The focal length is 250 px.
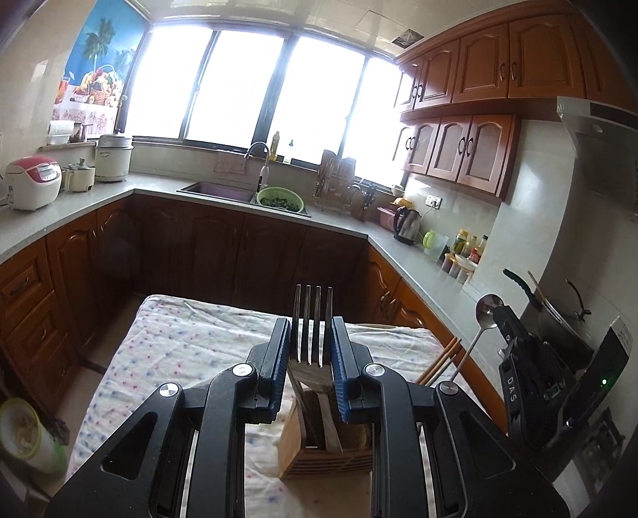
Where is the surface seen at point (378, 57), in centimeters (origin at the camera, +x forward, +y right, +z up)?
(151.9, 61.9, 176.2)

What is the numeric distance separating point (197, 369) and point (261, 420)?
375 mm

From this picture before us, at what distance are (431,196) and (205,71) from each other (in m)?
2.102

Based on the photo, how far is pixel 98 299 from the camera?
93.5cm

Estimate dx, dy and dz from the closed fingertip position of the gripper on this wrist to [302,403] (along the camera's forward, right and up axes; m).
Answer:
(0.096, -0.004, -0.113)

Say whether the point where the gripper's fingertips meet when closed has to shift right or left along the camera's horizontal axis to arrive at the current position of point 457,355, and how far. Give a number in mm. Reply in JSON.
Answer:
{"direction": "right", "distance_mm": 465}

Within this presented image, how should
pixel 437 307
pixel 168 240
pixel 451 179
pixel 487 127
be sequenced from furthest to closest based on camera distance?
pixel 168 240
pixel 451 179
pixel 487 127
pixel 437 307

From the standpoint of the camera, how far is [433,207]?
1624 mm

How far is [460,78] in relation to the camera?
837 mm

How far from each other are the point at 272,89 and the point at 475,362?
2123 mm

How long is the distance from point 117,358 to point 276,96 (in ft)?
6.565

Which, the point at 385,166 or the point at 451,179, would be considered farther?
the point at 385,166

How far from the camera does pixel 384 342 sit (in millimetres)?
576

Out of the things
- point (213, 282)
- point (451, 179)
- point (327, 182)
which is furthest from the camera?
point (327, 182)

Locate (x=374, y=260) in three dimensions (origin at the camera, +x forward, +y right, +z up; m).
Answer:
(1.285, 0.359, 0.006)

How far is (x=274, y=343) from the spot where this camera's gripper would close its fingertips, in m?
0.038

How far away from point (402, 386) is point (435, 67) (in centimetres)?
179.3

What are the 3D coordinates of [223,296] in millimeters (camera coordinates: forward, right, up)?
(1463, -519, -216)

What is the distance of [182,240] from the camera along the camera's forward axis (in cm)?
127.9

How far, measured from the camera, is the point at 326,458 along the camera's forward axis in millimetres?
201

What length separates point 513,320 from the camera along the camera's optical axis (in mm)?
166

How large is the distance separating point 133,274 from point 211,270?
573 mm

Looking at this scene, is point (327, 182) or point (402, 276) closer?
point (402, 276)

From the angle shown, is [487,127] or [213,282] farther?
[213,282]

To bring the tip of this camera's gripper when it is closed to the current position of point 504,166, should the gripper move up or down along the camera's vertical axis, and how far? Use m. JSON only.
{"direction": "up", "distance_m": 0.439}

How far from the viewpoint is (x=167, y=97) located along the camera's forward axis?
1.486 meters

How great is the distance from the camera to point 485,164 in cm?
86.2
